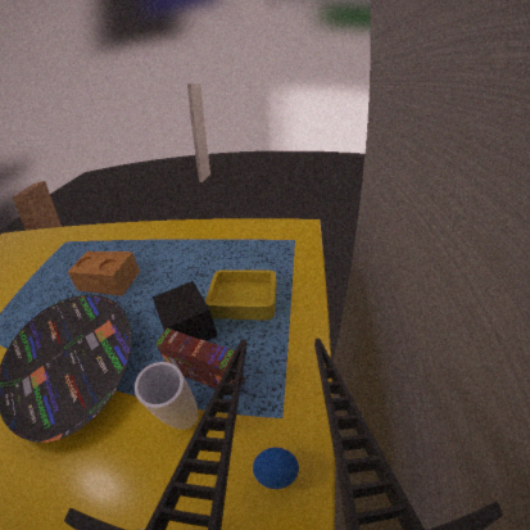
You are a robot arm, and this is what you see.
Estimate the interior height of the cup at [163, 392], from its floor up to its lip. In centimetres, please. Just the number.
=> 7.4
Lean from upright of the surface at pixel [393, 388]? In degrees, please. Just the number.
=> 0
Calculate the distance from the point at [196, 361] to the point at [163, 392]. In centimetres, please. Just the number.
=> 5.6
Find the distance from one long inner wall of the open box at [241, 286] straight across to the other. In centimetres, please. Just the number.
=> 7.0
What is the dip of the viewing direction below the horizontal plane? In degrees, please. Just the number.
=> 37
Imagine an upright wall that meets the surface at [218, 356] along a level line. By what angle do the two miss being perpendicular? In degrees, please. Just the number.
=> 0
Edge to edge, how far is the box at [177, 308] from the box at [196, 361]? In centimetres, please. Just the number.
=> 0.8
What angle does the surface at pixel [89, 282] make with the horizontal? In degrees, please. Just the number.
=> 90
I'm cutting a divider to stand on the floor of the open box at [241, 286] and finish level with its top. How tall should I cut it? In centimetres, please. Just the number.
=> 2.1
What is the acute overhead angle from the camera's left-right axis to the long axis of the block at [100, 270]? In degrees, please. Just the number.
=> 8
